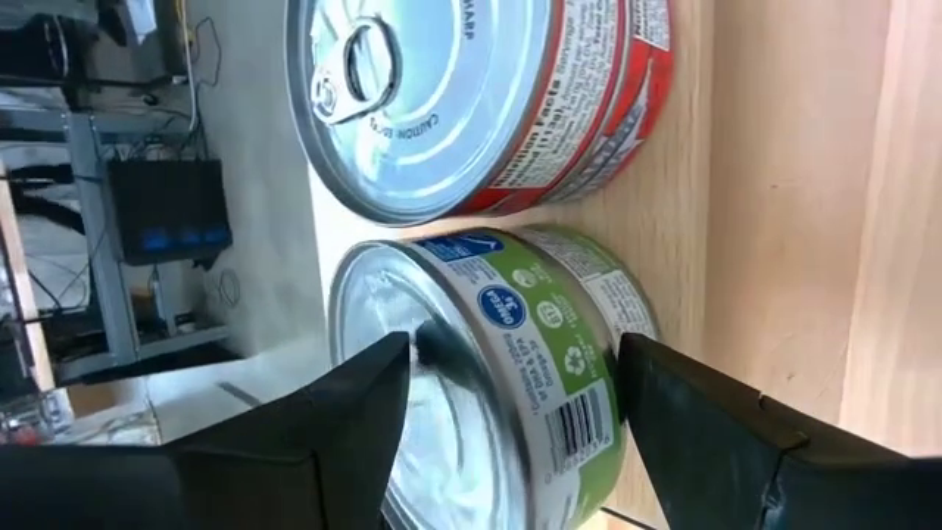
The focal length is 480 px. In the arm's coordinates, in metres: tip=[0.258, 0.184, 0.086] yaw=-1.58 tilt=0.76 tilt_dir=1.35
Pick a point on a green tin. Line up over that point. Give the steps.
Green tin: at (486, 374)
Going straight down, the gripper lands at: (519, 351)
Gap right in the image ≈ 0.006 m, ignoring height (the point only appears left of the landing spot because of the viewpoint)
Gap up in the image ≈ 0.002 m
Image right, in the arm's axes = (cos(yaw), sin(yaw)) = (cos(-1.58), sin(-1.58)) = (-0.009, -1.000)
Image up, in the arm's axes = (-sin(yaw), cos(yaw)) = (1.000, -0.009)
Move = gap right × image right + gap up × image up = 0.006 × (-0.009, -1.000) + 0.002 × (1.000, -0.009) = (0.002, -0.006) m
New position = tip + move = (0.258, 0.184) + (0.002, -0.006) = (0.260, 0.178) m
Length of the move = √(0.002² + (-0.006)²) = 0.006 m
Lined up already (within 0.02 m)? 0.006 < 0.02, so yes
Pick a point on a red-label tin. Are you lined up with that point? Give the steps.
Red-label tin: at (471, 103)
Going straight down, the gripper lands at: (519, 351)
Gap right in the image ≈ -0.003 m
Gap up in the image ≈ 0.054 m
Image right, in the arm's axes = (cos(yaw), sin(yaw)) = (cos(-1.58), sin(-1.58)) = (-0.009, -1.000)
Image up, in the arm's axes = (-sin(yaw), cos(yaw)) = (1.000, -0.009)
Move = gap right × image right + gap up × image up = -0.003 × (-0.009, -1.000) + 0.054 × (1.000, -0.009) = (0.054, 0.003) m
New position = tip + move = (0.258, 0.184) + (0.054, 0.003) = (0.312, 0.187) m
Length of the move = √(0.054² + 0.003²) = 0.054 m
Lined up (within 0.02 m)? 0.054 ≥ 0.02, so no
